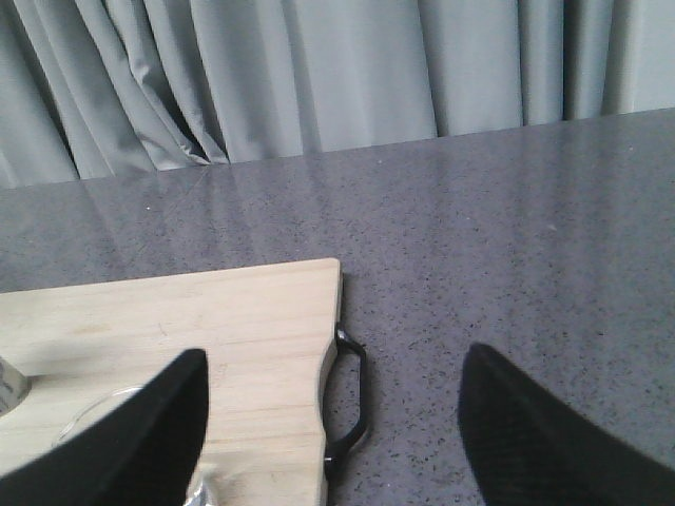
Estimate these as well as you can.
[INFO] fingertip plane to the black handle at 339,448: 109 millimeters.
[INFO] alignment offset from the tool axis to the black handle at 339,448: Left 0 millimeters / down 118 millimeters.
